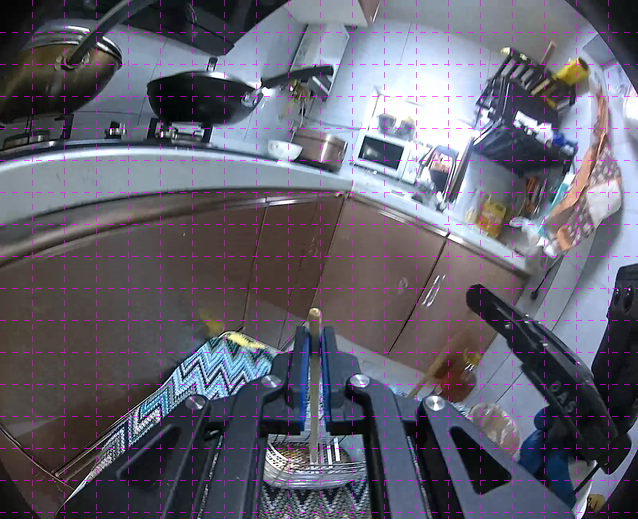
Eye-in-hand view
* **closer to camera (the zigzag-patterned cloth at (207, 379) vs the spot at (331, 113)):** zigzag-patterned cloth at (207, 379)
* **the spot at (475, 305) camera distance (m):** 0.137
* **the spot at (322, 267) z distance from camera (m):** 1.105
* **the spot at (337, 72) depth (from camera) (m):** 1.254
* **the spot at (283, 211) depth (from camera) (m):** 0.525
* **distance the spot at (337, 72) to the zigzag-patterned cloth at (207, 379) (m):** 1.787
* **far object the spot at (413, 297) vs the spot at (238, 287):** spot at (413, 297)
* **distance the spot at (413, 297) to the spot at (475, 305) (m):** 0.918
